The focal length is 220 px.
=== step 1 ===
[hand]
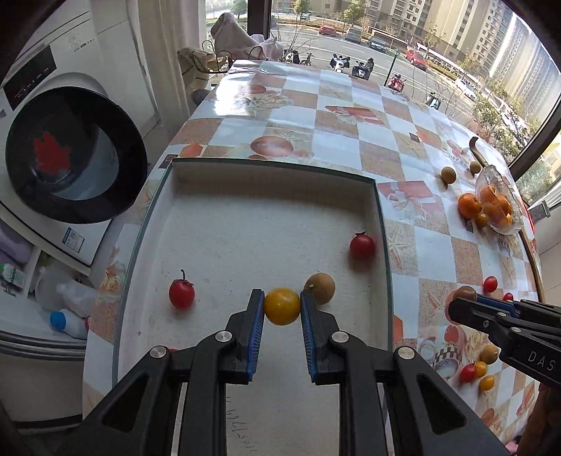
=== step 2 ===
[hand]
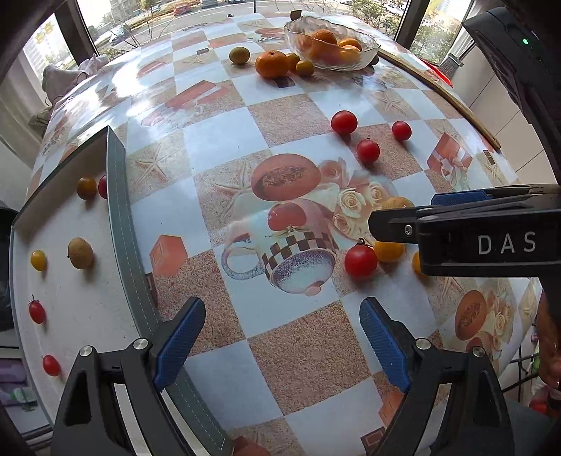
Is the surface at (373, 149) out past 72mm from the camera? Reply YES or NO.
YES
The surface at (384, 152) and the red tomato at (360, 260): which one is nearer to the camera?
the red tomato at (360, 260)
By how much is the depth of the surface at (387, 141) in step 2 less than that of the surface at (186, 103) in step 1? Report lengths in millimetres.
634mm
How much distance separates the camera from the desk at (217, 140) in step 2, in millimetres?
168mm
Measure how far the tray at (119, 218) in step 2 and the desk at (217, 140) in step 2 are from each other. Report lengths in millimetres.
103mm
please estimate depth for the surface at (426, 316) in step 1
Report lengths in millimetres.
177mm
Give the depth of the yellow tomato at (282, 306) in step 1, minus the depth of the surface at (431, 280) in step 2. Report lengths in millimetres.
-30mm
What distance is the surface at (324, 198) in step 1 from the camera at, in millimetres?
222mm
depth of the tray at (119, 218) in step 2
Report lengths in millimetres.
120mm
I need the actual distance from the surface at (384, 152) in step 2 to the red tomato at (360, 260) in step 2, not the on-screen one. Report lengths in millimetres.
114mm
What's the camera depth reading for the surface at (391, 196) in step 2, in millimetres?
158mm
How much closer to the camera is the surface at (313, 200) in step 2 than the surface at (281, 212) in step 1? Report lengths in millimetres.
55mm
